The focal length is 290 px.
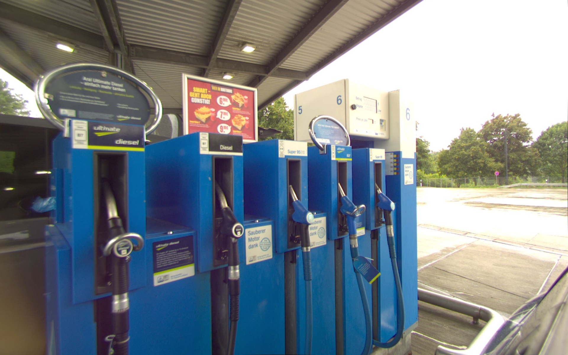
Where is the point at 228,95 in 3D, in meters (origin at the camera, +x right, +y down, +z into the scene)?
(-0.26, -0.38, 1.47)

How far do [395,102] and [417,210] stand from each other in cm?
1162

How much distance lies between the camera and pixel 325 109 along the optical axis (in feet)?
6.60

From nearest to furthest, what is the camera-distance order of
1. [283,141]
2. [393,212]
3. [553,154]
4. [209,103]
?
[209,103], [283,141], [393,212], [553,154]

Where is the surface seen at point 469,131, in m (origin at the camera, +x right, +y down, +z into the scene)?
(32.46, -7.05, 50.23)

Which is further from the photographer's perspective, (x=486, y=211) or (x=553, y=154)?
(x=553, y=154)

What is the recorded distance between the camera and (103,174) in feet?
4.61

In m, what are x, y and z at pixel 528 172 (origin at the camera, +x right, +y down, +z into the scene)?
(41.24, -0.19, 48.83)

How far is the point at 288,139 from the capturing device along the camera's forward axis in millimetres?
1570

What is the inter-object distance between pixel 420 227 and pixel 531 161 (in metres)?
53.9

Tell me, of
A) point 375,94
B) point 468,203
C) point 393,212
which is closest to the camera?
point 375,94

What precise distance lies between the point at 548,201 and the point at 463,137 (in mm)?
36735

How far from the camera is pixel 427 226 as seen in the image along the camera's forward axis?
881cm

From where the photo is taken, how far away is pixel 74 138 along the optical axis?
5.85 feet

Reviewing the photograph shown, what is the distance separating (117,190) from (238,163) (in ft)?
2.11

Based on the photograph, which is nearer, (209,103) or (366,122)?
(209,103)

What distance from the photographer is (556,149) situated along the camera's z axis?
156 feet

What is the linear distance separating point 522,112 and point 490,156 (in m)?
10.7

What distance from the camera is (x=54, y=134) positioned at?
6.32 ft

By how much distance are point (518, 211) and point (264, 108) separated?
15.0 m

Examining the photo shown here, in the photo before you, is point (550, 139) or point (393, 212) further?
point (550, 139)

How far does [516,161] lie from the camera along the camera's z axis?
48385 mm

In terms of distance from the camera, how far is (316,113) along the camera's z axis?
2.09 m
